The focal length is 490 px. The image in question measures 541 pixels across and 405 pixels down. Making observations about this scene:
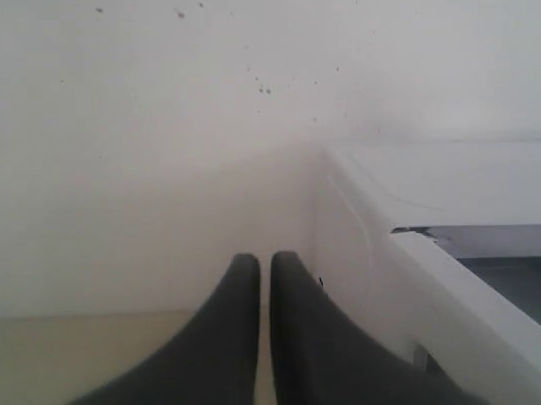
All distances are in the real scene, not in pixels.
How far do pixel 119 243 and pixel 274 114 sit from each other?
25.5 cm

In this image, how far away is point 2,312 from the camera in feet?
2.127

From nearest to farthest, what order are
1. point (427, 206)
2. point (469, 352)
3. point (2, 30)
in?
point (469, 352) < point (427, 206) < point (2, 30)

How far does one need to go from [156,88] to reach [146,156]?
82 millimetres

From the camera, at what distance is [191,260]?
2.131ft

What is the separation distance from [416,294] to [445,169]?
215 millimetres

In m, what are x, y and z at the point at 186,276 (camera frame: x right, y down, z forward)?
(-0.111, 0.098, 0.658)

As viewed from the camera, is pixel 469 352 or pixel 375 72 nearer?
pixel 469 352

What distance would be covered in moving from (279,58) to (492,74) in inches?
10.25

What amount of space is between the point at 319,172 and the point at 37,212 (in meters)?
0.344

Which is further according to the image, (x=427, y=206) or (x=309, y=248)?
(x=309, y=248)

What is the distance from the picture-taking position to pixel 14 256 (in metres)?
0.623

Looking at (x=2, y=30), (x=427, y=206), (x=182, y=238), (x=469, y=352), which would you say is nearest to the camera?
(x=469, y=352)

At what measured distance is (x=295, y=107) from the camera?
1.923ft

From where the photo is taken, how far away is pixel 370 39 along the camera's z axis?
1.859 feet

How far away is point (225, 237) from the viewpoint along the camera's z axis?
2.104 feet

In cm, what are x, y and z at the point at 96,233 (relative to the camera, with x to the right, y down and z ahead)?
(-21.8, 3.9, 62.2)

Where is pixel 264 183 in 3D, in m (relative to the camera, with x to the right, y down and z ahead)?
(-0.007, -0.024, 0.618)

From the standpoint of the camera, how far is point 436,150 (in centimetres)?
56.2

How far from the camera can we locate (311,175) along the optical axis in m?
0.619

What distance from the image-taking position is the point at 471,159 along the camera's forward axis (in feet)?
1.731

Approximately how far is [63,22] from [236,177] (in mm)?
258

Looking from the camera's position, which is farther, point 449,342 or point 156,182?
point 156,182
